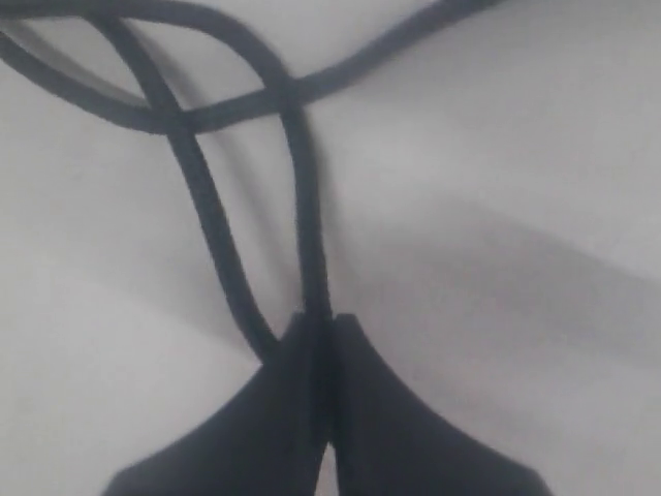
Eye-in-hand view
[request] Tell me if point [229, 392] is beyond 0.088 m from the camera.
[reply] Yes.
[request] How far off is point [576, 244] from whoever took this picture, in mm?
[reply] 121 mm.
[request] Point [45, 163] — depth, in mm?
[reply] 162 mm.
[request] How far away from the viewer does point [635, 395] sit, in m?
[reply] 0.123 m.
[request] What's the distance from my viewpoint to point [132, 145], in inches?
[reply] 6.0 in.
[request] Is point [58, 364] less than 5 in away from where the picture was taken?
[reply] No.
